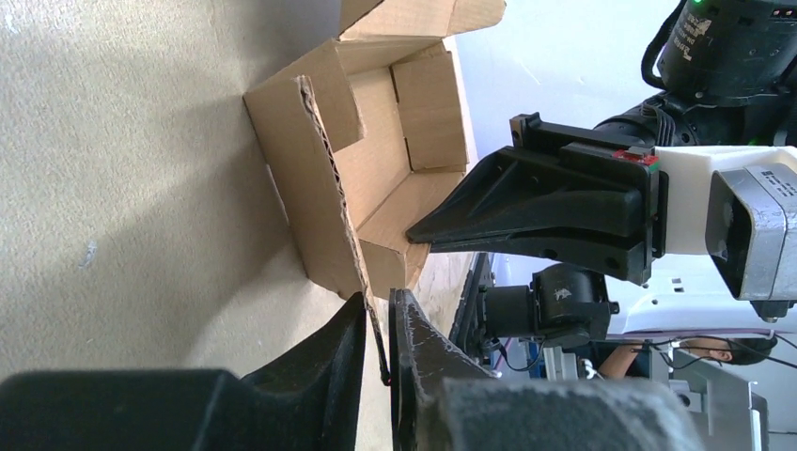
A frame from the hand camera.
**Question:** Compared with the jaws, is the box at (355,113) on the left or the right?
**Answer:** left

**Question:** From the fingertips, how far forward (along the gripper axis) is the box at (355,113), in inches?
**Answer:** 2.3 inches

